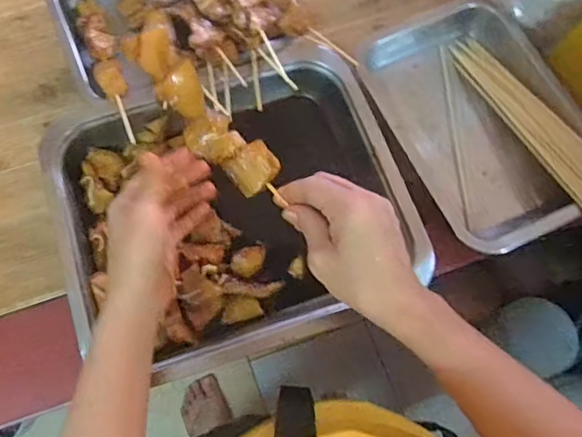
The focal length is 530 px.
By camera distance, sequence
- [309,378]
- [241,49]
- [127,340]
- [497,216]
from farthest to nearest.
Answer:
1. [309,378]
2. [497,216]
3. [241,49]
4. [127,340]

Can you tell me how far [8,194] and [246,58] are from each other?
0.30 metres

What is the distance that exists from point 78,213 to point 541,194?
0.51 meters

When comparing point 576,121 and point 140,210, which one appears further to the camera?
point 576,121

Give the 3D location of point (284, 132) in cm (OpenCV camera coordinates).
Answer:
(-1.0, -10.0, 61.1)

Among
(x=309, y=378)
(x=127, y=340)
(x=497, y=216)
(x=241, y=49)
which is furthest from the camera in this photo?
(x=309, y=378)

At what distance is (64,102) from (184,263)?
0.23m

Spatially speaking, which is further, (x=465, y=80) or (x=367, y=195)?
(x=465, y=80)

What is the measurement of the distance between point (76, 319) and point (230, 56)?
1.002 feet

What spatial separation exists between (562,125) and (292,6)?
12.14 inches

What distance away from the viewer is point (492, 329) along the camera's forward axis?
3.817ft

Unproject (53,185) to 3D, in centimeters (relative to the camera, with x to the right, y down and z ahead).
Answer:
(-23.2, -3.2, 49.0)

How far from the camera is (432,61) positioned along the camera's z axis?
633mm

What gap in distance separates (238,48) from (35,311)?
347mm

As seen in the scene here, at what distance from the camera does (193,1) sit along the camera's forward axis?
1.798 feet

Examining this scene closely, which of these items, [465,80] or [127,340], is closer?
[127,340]

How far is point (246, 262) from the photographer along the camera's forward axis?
0.54m

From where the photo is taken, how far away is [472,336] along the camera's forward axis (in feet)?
1.31

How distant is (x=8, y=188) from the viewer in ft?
1.78

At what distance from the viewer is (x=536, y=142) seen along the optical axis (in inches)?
23.36

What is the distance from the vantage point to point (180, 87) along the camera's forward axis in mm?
406

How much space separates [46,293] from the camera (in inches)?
20.44

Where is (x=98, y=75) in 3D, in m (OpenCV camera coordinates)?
(-0.203, -0.150, 0.526)
